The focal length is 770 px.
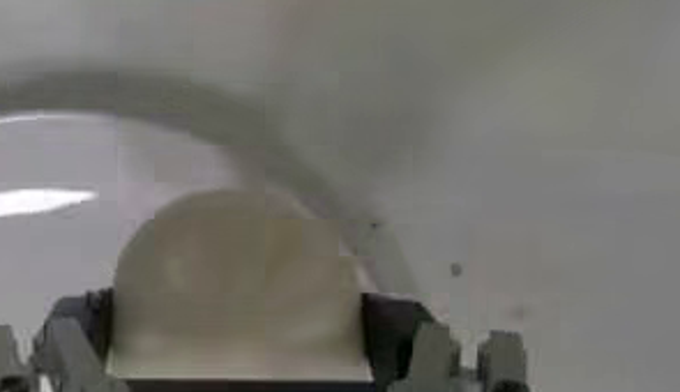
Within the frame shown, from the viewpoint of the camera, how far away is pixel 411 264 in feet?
1.192

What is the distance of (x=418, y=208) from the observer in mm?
364

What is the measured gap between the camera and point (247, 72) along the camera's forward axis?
1.116 ft

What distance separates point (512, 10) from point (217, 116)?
14.9 cm

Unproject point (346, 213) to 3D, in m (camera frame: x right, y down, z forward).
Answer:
(0.002, 0.007, 0.354)

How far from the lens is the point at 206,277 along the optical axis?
22.7 centimetres

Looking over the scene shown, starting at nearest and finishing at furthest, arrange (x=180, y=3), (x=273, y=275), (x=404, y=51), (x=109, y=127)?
(x=273, y=275) → (x=109, y=127) → (x=180, y=3) → (x=404, y=51)

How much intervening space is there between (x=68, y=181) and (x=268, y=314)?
12.8 cm

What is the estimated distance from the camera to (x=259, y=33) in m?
0.341

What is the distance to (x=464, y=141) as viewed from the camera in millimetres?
369

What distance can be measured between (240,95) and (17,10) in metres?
0.106

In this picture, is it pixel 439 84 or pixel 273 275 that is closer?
pixel 273 275

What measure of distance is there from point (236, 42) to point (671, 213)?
223 millimetres

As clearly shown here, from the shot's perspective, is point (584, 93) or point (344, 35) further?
point (584, 93)

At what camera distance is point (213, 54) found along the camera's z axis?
336mm

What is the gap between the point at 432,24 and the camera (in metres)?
0.363

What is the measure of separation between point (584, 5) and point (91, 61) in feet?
0.768

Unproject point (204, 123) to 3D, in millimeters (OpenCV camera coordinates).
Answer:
(-61, -32, 335)

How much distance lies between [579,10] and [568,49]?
0.020 metres

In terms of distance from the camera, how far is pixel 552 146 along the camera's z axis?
38.1 cm

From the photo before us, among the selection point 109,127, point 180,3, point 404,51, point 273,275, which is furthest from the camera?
point 404,51

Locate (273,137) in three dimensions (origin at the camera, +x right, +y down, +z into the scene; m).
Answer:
(-0.031, -0.027, 0.344)
